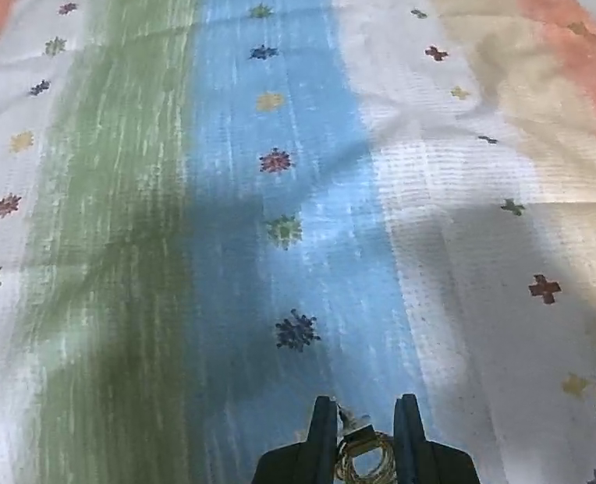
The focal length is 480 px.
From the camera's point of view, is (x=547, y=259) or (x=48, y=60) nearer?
(x=547, y=259)

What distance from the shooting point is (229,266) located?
26.1cm

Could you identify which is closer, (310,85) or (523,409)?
(523,409)

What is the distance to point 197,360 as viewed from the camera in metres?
0.23

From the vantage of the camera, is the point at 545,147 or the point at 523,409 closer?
the point at 523,409

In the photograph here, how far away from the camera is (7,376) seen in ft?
0.73

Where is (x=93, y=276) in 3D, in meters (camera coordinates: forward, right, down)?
(0.256, -0.118, 0.017)

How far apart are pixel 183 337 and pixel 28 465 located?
0.11m

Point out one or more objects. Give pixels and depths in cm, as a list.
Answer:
- striped cloth (122,171): 29.8 cm

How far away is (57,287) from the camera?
0.25 meters

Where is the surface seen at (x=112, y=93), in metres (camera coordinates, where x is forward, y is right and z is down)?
(0.338, -0.144, -0.116)

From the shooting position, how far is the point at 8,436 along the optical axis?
0.671 ft

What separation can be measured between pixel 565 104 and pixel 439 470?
0.35 m

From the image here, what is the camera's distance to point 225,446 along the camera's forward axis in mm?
210

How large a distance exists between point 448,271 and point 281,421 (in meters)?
0.12

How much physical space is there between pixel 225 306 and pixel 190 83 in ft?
0.60

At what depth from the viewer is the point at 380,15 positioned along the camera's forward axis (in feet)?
1.29

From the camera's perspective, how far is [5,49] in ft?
1.25
